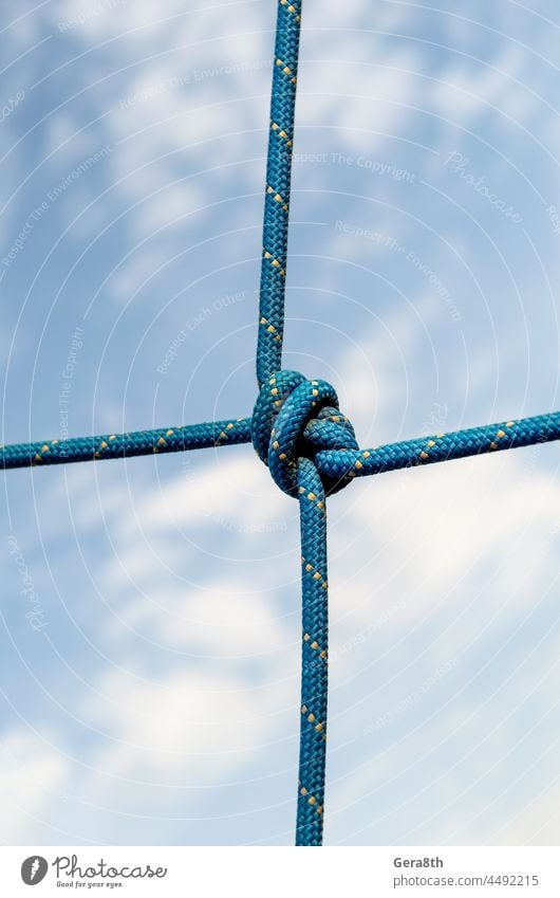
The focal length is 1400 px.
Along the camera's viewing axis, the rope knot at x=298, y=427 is 54 centimeters out.
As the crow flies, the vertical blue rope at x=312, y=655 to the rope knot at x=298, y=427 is 9 centimeters.
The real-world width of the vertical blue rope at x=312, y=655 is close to 1 centimeter.
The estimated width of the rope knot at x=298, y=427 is 4 centimeters.
